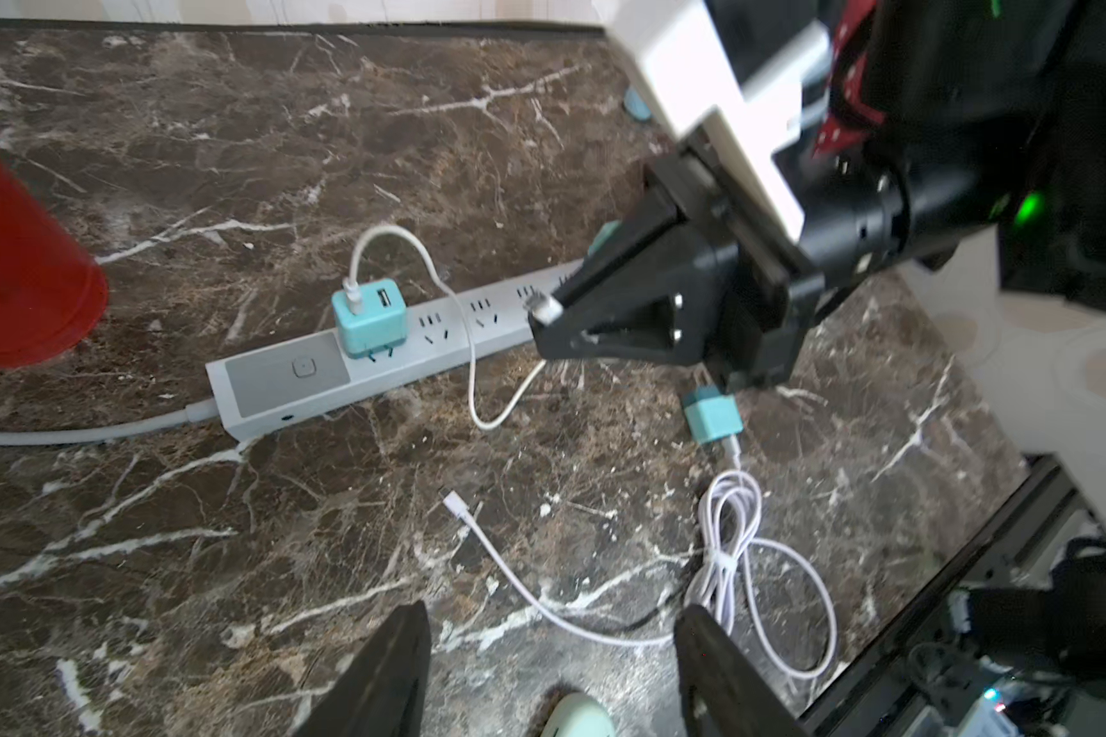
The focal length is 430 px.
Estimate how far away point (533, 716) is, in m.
0.284
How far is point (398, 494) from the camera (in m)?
0.305
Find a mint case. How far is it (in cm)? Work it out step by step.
Location: (574, 732)
Opposite edges: (542, 729), (615, 729)
Span in the image = 615 - 542 = 73 px
Physical span: about 4.6 cm
Distance = focal length * physical span / span in the image = 430 * 4.6 / 73 = 27.1 cm
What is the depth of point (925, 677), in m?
0.367
